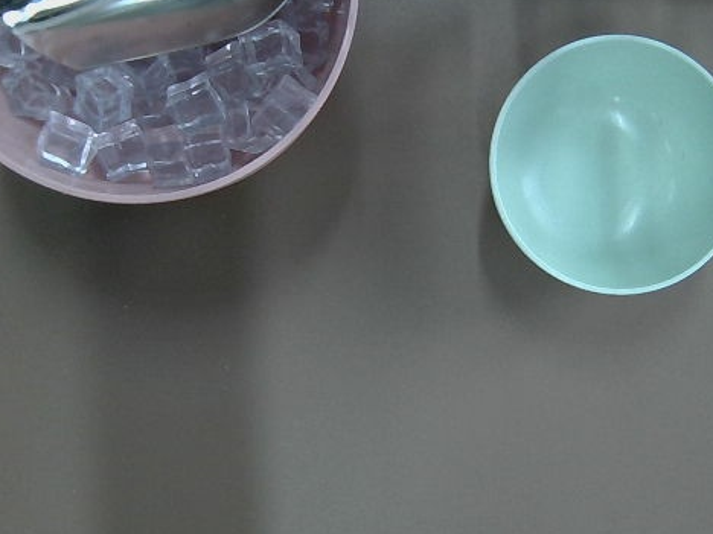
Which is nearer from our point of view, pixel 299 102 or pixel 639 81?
pixel 299 102

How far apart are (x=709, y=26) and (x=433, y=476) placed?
12.52 inches

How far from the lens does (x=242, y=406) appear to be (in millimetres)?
407

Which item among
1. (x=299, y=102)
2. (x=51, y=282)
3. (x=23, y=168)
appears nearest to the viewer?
(x=23, y=168)

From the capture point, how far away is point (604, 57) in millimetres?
376

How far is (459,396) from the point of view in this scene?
408 mm

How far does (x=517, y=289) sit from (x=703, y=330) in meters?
0.12

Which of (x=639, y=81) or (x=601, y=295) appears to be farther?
(x=601, y=295)

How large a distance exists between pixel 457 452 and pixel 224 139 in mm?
218

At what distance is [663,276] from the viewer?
36.5cm

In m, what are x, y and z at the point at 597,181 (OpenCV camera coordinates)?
(0.142, -0.050, 0.408)

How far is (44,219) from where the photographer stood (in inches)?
16.22

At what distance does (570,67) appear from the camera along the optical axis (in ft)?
1.24

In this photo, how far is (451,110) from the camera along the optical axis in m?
0.42

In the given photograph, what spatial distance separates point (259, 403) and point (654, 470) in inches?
9.25

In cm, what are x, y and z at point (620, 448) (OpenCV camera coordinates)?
(15.6, 10.7, 40.6)

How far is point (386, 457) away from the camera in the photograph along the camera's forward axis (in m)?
0.41

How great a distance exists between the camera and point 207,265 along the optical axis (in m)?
0.41

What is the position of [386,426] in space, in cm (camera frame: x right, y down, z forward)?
(1.7, 9.3, 40.7)

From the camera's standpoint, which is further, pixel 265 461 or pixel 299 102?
pixel 265 461

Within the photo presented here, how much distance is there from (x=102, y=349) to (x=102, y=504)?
0.09 m

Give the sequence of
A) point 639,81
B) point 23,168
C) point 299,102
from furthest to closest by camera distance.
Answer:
point 639,81
point 299,102
point 23,168

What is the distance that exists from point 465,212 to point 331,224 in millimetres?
79
